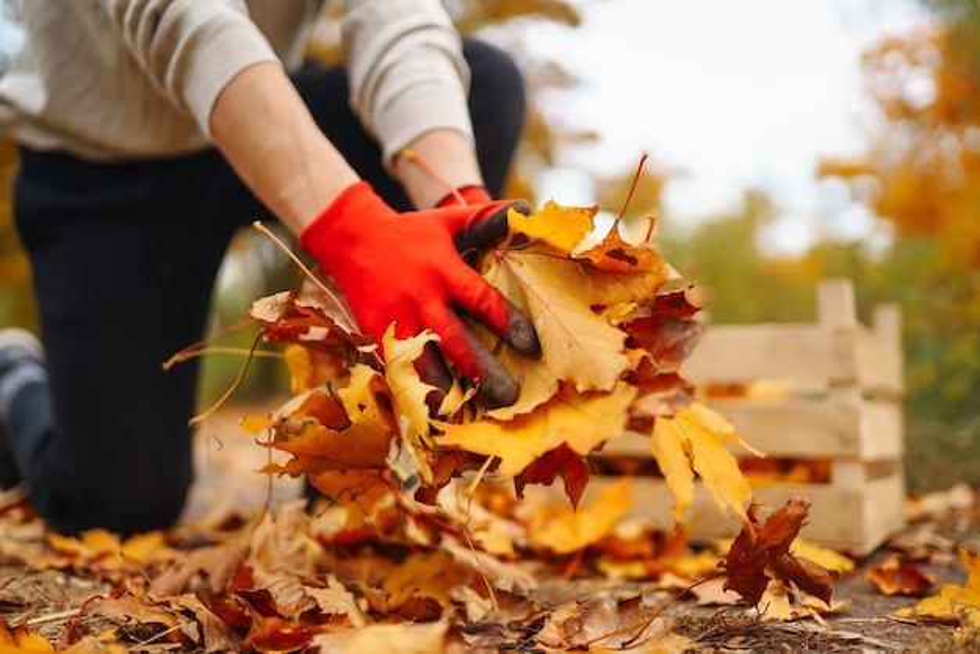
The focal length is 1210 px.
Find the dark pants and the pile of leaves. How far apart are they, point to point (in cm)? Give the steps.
Dark pants: pixel (160, 299), depth ~ 137.2 cm
Pile of leaves: pixel (556, 395), depth ~ 82.1 cm
Gap in the image plane ~ 42.5 cm
Depth gap = 137.2 - 82.1 = 55.1 cm
Straight-line distance = sqrt(gap in the image plane**2 + depth gap**2) = sqrt(42.5**2 + 55.1**2) = 69.6 cm
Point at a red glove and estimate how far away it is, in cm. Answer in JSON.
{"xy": [421, 279], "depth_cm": 88.1}
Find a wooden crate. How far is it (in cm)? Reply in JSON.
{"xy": [802, 421], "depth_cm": 128.0}
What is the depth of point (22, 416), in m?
1.477
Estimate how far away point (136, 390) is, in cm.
136.6
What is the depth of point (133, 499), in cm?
137.3
